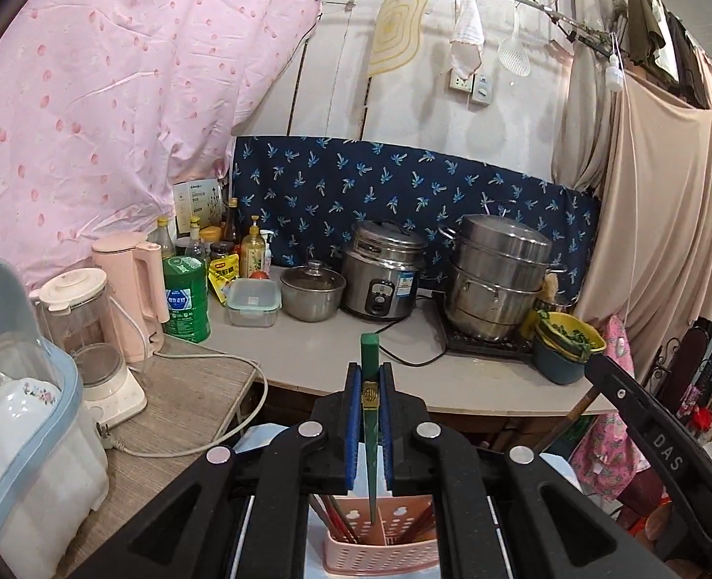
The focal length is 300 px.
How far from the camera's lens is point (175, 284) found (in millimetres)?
563

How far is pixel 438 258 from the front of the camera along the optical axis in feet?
3.57

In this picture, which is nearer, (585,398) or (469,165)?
(585,398)

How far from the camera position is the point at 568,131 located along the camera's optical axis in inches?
34.40

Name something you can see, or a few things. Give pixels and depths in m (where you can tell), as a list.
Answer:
- counter [310,346]: 0.727 m
- steamer [498,278]: 0.705 m
- pink basket [383,554]

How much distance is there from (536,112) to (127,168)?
55.40 inches

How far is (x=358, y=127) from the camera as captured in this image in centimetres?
102.2

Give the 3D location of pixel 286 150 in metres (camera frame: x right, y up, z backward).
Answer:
(-0.253, 0.498, -0.979)

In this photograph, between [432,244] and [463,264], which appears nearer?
[463,264]

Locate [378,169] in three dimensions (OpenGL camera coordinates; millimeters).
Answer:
(76, 412, -973)

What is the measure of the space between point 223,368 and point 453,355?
585mm

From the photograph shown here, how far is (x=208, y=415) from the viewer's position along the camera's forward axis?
43.5 cm

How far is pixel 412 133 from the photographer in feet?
3.33

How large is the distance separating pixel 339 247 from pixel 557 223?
0.85m

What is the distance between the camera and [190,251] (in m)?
0.77

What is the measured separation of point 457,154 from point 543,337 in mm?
737

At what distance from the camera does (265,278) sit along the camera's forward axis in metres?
0.88

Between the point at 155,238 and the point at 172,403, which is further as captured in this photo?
the point at 155,238
